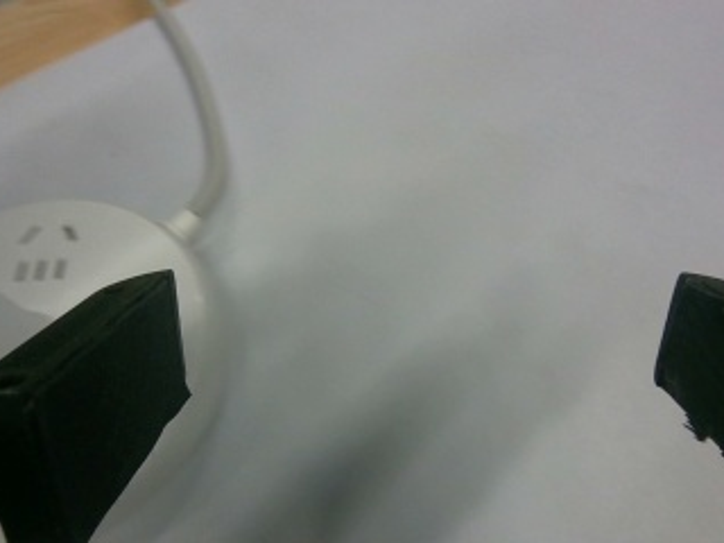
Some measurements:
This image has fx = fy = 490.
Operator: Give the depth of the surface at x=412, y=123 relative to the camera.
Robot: 238 mm.
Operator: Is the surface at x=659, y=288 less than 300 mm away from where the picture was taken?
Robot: Yes.
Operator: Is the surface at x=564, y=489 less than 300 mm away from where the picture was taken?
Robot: Yes.
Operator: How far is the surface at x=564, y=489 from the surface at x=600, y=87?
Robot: 198 mm.
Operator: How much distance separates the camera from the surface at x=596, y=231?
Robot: 211 mm.
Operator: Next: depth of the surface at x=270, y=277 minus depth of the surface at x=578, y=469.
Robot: 33 mm.
